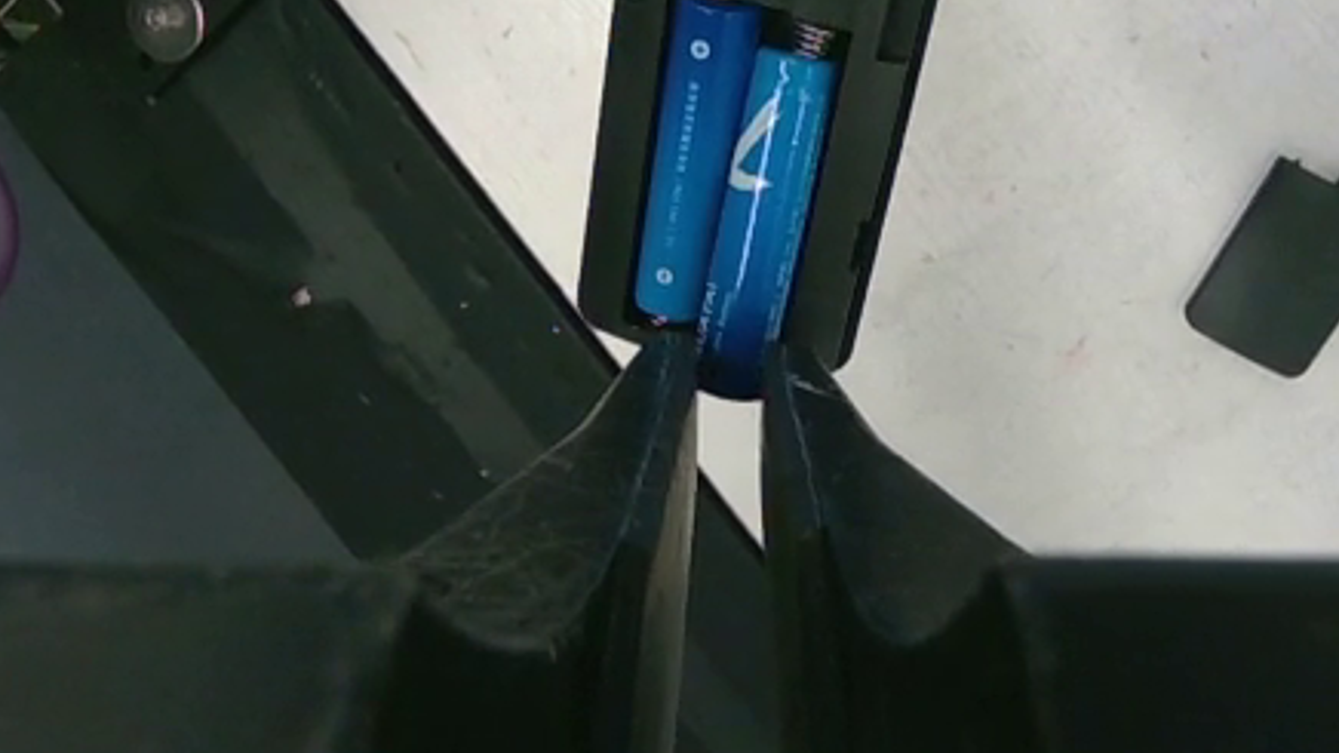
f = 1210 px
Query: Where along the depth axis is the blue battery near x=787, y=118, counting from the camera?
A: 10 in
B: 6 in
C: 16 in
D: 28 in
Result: B
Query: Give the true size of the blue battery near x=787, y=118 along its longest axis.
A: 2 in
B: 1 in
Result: A
